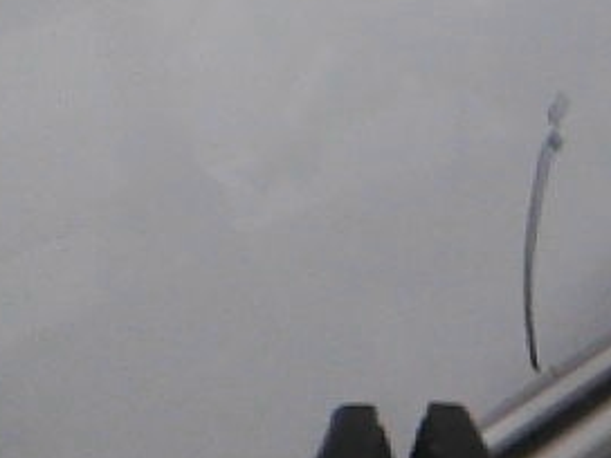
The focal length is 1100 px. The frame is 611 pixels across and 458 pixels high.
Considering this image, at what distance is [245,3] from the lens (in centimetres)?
32.3

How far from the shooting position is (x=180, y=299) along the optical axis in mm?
353

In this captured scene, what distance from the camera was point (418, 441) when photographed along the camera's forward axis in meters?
0.103

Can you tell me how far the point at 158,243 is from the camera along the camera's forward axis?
0.341 m

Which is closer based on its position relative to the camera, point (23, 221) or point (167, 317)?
point (23, 221)

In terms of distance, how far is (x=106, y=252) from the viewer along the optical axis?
333mm

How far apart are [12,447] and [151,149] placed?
0.099 m

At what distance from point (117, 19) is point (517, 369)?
9.45 inches

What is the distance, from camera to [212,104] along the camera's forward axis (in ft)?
1.087

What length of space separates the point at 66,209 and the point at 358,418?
0.223 m

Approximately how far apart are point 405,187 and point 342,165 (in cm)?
3.0

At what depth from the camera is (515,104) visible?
1.305 ft

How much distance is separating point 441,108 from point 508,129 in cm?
3.6

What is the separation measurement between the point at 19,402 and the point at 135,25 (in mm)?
117

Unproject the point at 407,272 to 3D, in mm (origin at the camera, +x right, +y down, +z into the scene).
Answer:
(37, 16, 403)

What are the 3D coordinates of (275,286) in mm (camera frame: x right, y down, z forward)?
(-10, 19, 372)

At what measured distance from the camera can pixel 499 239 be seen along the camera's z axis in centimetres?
42.2

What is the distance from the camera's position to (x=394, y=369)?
420 mm

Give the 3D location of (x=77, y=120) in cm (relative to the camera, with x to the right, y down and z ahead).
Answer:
(-6.3, -3.0, 31.1)
